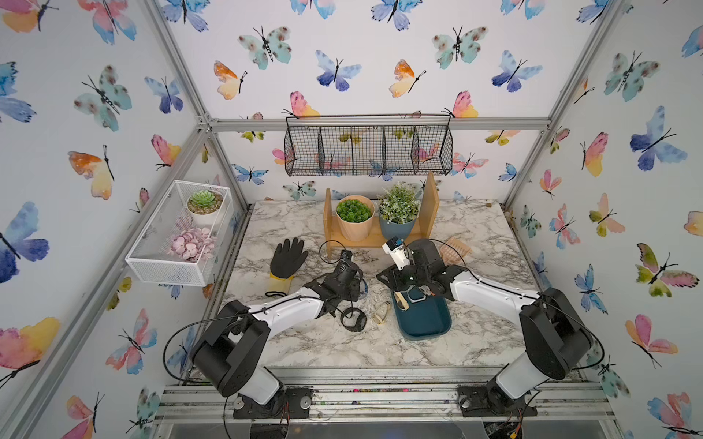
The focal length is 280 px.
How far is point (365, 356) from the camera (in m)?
0.835
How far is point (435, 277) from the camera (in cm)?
67.0
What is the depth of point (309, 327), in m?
0.890
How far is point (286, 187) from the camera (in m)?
1.212
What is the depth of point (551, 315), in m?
0.509
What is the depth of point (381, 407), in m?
0.749
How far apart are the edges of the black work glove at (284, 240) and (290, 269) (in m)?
0.131
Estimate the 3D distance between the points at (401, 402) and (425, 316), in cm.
26.6
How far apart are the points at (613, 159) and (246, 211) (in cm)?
132.5
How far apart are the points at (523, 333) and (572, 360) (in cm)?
7.8
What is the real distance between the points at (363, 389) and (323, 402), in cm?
11.4
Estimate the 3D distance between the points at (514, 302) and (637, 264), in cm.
42.2
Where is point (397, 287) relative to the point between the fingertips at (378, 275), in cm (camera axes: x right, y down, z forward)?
4.7, 1.9, -9.9
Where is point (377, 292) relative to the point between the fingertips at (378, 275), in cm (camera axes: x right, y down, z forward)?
0.2, 7.7, 10.1
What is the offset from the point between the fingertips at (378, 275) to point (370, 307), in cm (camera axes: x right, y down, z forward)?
-2.4, 11.8, 6.2
